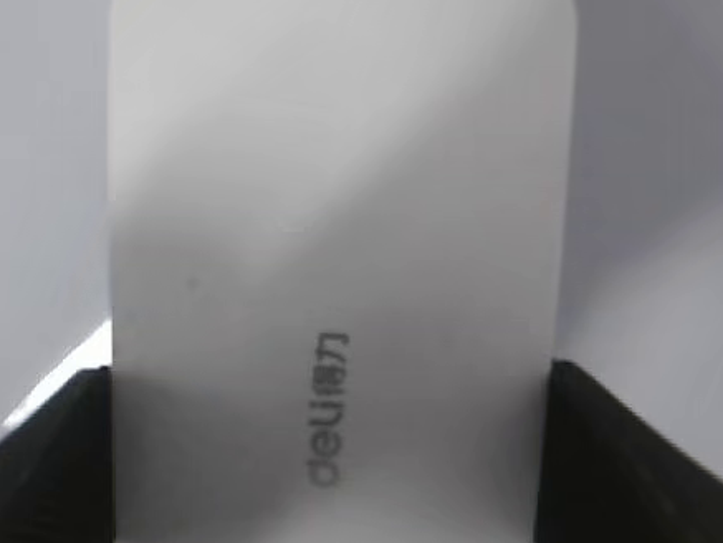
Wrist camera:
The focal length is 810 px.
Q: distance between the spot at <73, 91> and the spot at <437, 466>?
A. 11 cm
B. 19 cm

A. 11 cm

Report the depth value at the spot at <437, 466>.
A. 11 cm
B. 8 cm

A. 11 cm

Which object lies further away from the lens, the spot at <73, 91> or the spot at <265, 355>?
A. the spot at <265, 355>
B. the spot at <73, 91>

B. the spot at <73, 91>

